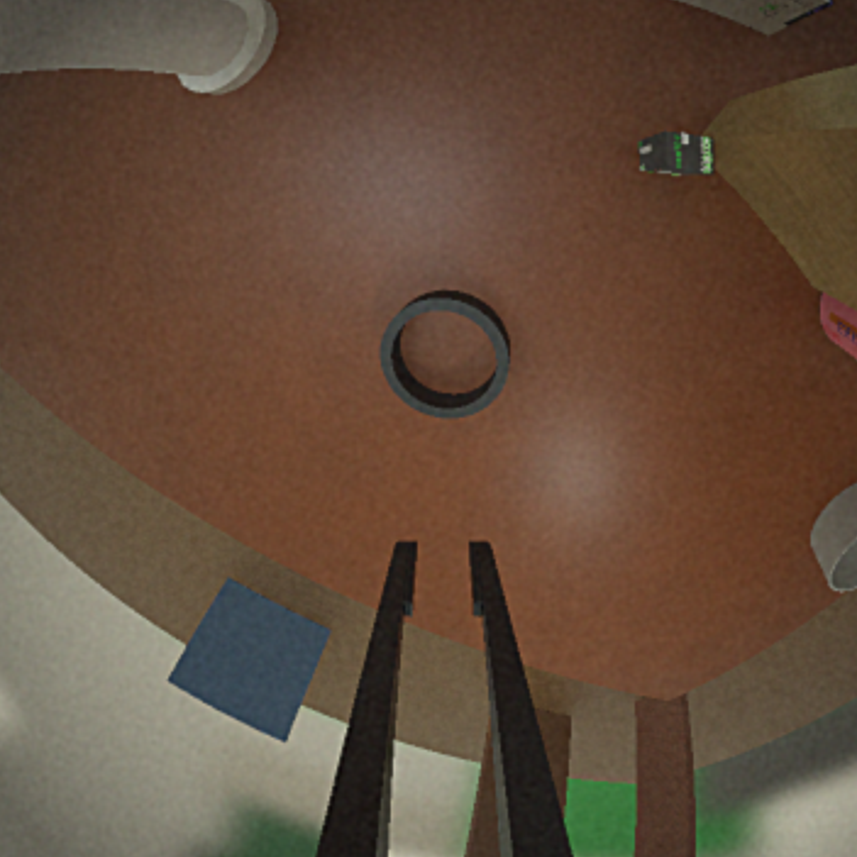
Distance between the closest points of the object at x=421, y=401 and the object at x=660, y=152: 14.2 centimeters
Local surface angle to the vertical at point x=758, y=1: 0°
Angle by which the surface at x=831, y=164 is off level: 90°
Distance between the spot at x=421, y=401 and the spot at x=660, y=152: 23.4 centimeters
